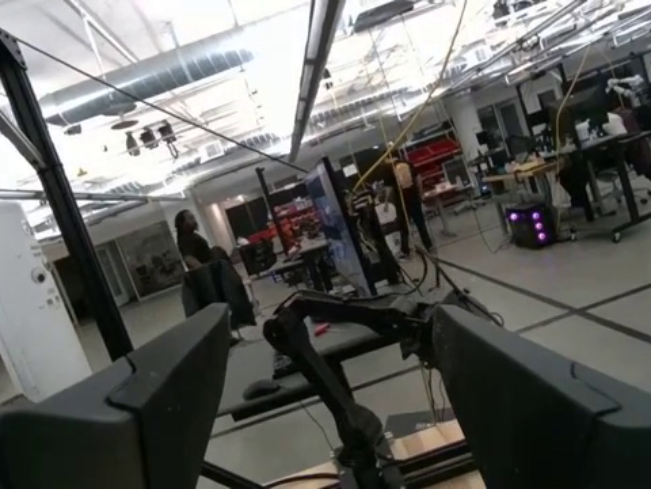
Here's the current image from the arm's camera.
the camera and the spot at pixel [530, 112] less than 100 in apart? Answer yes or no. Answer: no
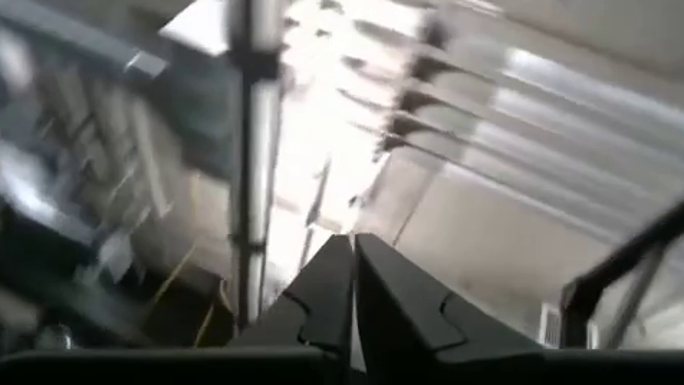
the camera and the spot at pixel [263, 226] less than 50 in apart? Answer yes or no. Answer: no
